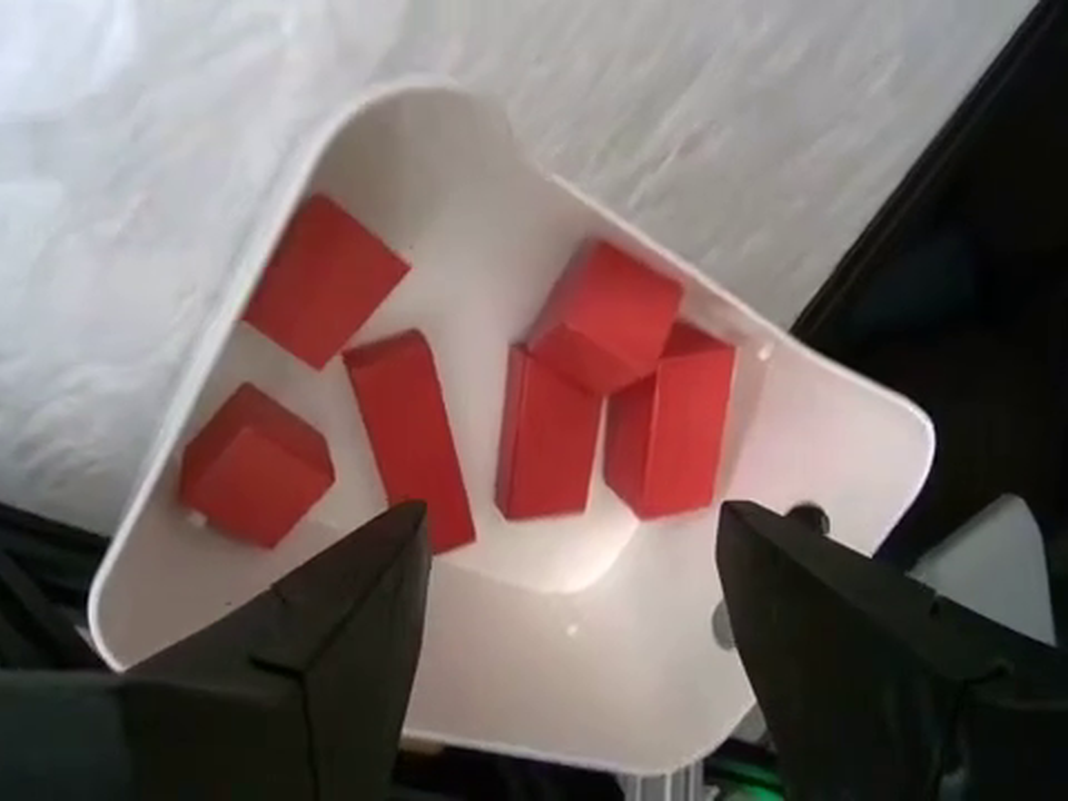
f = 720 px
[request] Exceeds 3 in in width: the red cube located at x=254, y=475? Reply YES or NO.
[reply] NO
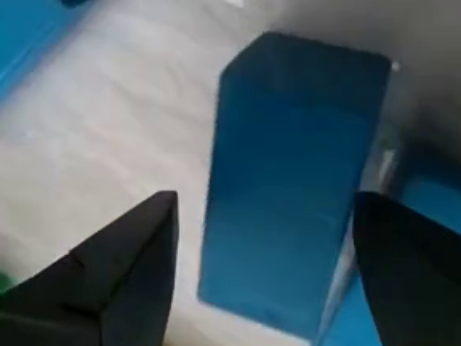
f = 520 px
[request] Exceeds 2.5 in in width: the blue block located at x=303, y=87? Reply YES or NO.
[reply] NO
